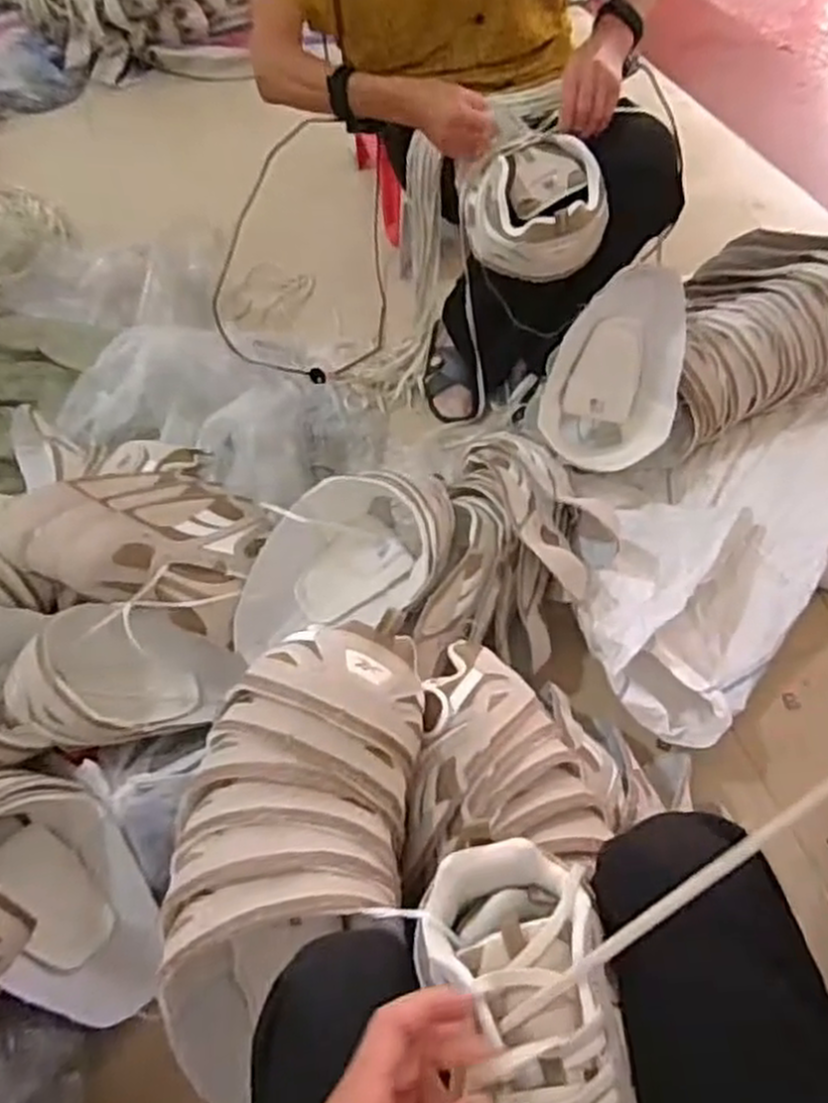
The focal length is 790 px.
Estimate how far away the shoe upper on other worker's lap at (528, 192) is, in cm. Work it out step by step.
Opposite edges: (533, 131), (533, 283)
Actual size: about 17.9 cm
Apparent size = 283 - 131 = 152 px
Distance = focal length * actual size / apparent size = 790 * 17.9 / 152 = 93.0 cm
